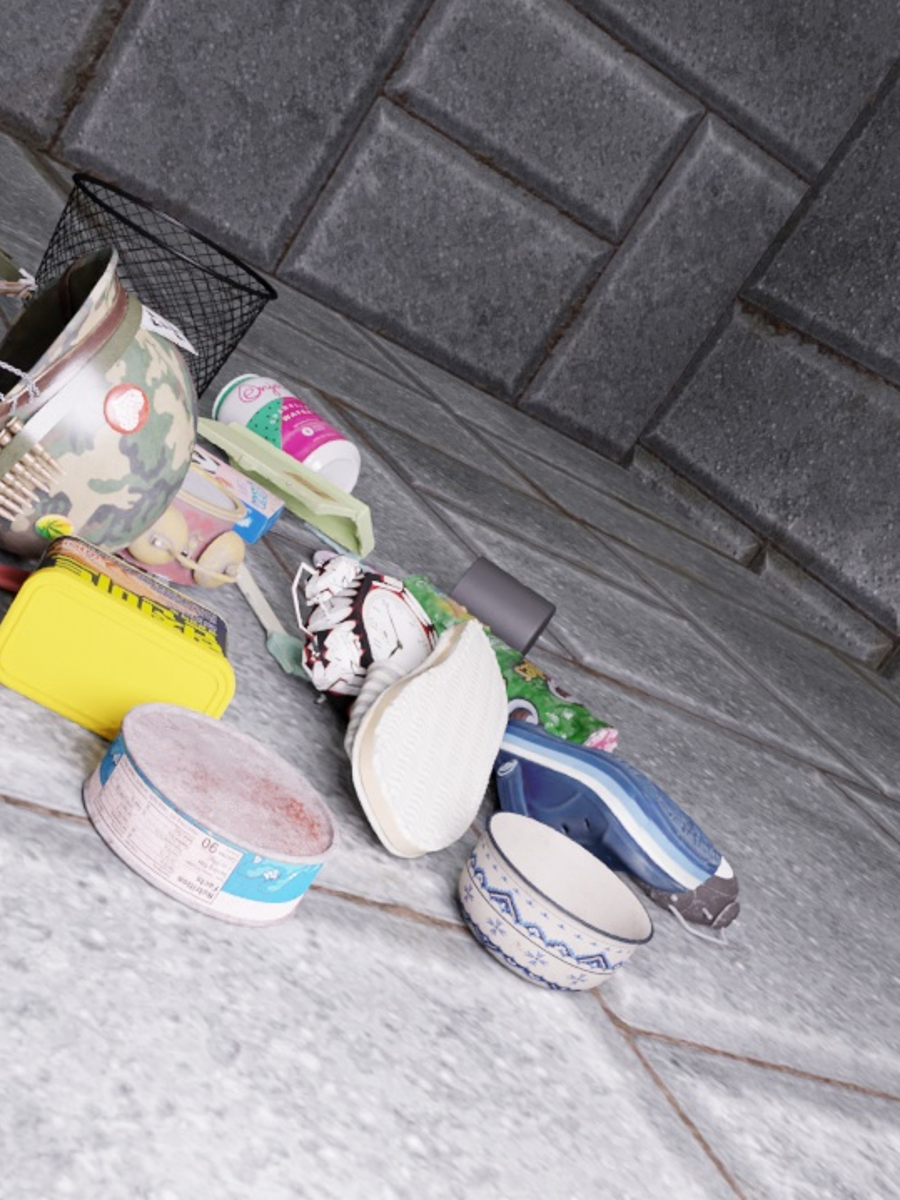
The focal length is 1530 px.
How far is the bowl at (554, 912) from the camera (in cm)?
90.4
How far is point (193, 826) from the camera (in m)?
0.777
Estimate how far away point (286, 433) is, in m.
1.560
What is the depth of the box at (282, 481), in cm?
147.2
